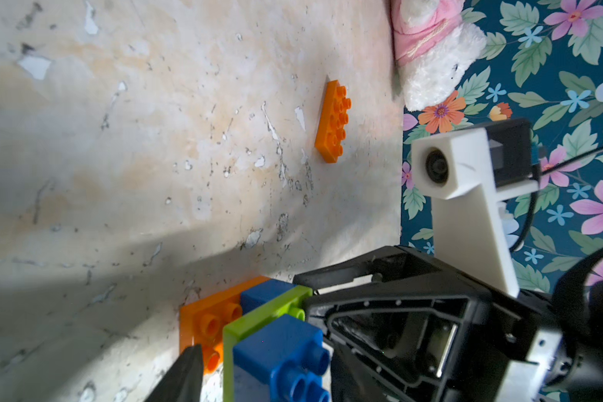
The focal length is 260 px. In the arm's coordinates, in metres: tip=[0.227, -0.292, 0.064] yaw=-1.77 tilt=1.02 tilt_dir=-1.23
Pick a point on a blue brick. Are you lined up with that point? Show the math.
Blue brick: at (281, 358)
Where the gripper would land, going straight down: (270, 357)
Gap right in the picture ≈ -0.006 m (as if seen from straight overhead; perspective puts the point's pixel right of the landing spot)
Gap up in the picture ≈ 0.006 m
Picture right, in the arm's axes = (cos(yaw), sin(yaw)) = (cos(-1.77), sin(-1.77)) = (-0.198, -0.980)
Picture up, in the arm's axes = (-sin(yaw), cos(yaw)) = (0.980, -0.198)
Move = gap right · picture right + gap up · picture up = -0.006 · (-0.198, -0.980) + 0.006 · (0.980, -0.198) = (0.007, 0.005) m
New position = tip + move = (0.227, -0.292) + (0.007, 0.005) = (0.234, -0.287) m
Distance to move = √(0.007² + 0.005²) = 0.009 m
Lined up (within 0.02 m)? 0.009 < 0.02, so yes
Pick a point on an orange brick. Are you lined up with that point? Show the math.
Orange brick: at (330, 134)
Where the gripper would land, going straight down: (270, 357)
Gap right in the picture ≈ 0.143 m
Gap up in the picture ≈ 0.112 m
Picture right, in the arm's axes = (cos(yaw), sin(yaw)) = (cos(-1.77), sin(-1.77)) = (-0.198, -0.980)
Picture up, in the arm's axes = (-sin(yaw), cos(yaw)) = (0.980, -0.198)
Move = gap right · picture right + gap up · picture up = 0.143 · (-0.198, -0.980) + 0.112 · (0.980, -0.198) = (0.081, -0.162) m
New position = tip + move = (0.227, -0.292) + (0.081, -0.162) = (0.308, -0.454) m
Distance to move = √(0.081² + (-0.162)²) = 0.181 m
Lined up (within 0.02 m)? 0.181 ≥ 0.02, so no
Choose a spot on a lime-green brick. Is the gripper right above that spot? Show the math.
Lime-green brick: at (287, 304)
Where the gripper would land, going straight down: (270, 357)
Gap right in the picture ≈ 0.027 m
Gap up in the picture ≈ 0.009 m
Picture right, in the arm's axes = (cos(yaw), sin(yaw)) = (cos(-1.77), sin(-1.77)) = (-0.198, -0.980)
Picture up, in the arm's axes = (-sin(yaw), cos(yaw)) = (0.980, -0.198)
Move = gap right · picture right + gap up · picture up = 0.027 · (-0.198, -0.980) + 0.009 · (0.980, -0.198) = (0.003, -0.028) m
New position = tip + move = (0.227, -0.292) + (0.003, -0.028) = (0.230, -0.320) m
Distance to move = √(0.003² + (-0.028)²) = 0.028 m
Lined up (within 0.02 m)? 0.028 ≥ 0.02, so no
